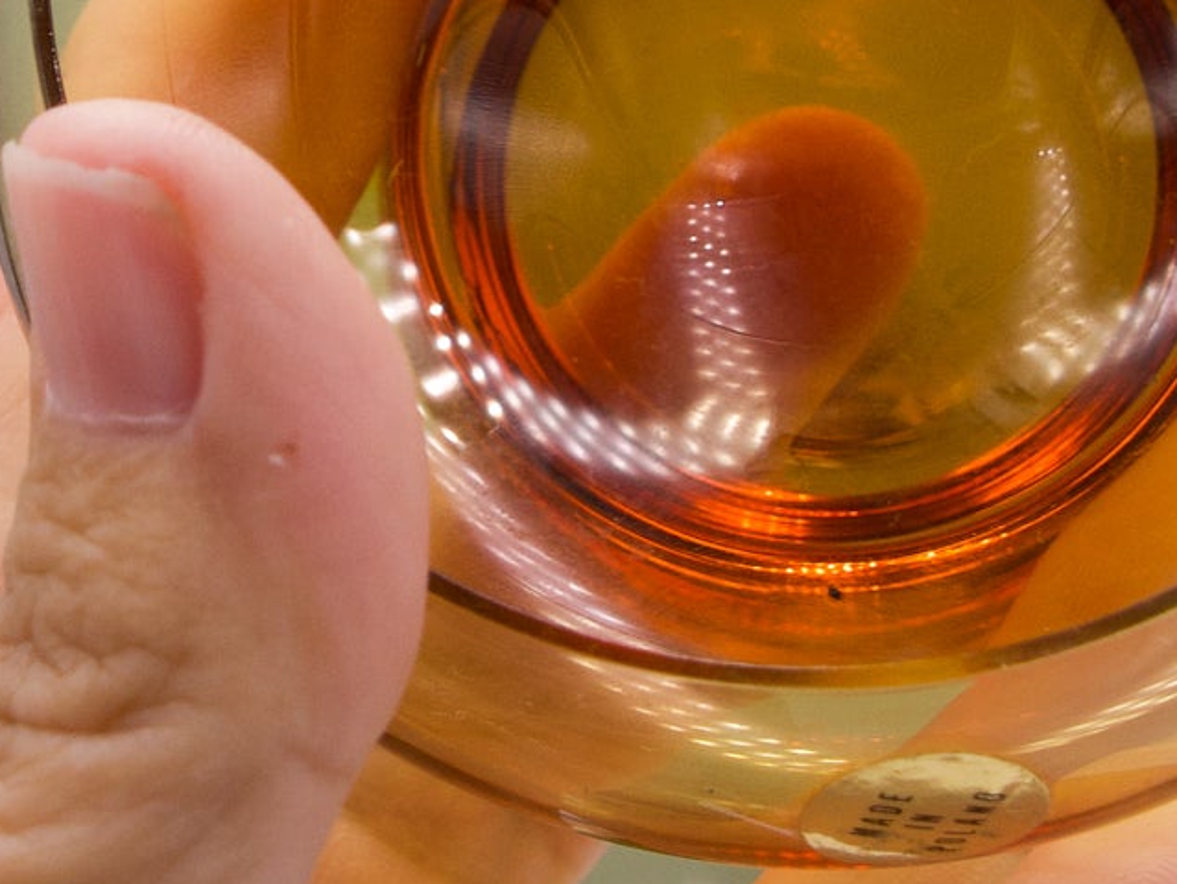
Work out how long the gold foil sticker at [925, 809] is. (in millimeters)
14 millimeters.

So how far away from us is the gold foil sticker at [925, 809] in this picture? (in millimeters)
264 millimeters.

